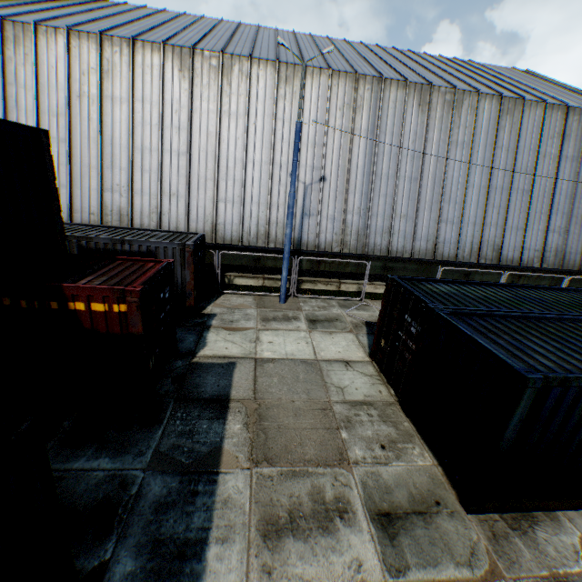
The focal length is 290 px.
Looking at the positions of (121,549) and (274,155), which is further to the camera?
(274,155)

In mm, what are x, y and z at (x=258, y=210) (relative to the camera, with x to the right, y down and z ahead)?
(-1787, -4455, 16109)

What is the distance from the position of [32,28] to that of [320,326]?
64.2ft

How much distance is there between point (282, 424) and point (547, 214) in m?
21.2

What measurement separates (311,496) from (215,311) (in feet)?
27.9

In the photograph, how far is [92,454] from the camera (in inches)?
227

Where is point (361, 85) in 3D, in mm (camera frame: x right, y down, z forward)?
(3854, -11214, 15914)

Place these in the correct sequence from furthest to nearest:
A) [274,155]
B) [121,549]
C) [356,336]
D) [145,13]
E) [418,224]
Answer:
[145,13], [418,224], [274,155], [356,336], [121,549]

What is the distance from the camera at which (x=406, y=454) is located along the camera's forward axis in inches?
256

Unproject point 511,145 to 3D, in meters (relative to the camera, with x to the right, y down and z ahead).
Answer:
(13.11, -8.62, 17.30)

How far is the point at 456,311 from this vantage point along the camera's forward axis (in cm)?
673

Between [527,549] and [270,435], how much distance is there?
193 inches

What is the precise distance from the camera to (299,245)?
16.6 m

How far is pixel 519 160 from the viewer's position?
17469mm

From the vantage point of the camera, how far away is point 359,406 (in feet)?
25.6

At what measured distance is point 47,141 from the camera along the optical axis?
21.3 feet

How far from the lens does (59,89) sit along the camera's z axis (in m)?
14.3

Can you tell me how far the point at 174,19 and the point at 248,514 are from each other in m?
28.5

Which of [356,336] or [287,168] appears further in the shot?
[287,168]

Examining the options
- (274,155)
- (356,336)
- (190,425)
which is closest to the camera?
(190,425)

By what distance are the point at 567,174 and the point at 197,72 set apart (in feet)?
73.5

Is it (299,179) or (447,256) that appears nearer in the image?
(299,179)

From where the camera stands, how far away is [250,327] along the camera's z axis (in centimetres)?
1143
